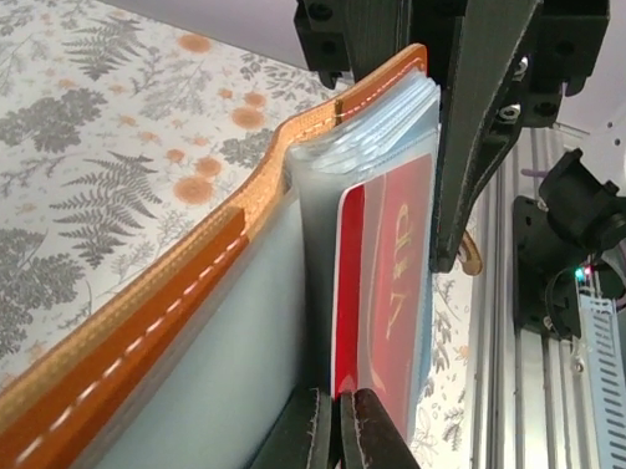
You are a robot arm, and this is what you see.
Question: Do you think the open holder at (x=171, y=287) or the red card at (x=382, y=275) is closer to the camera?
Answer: The open holder

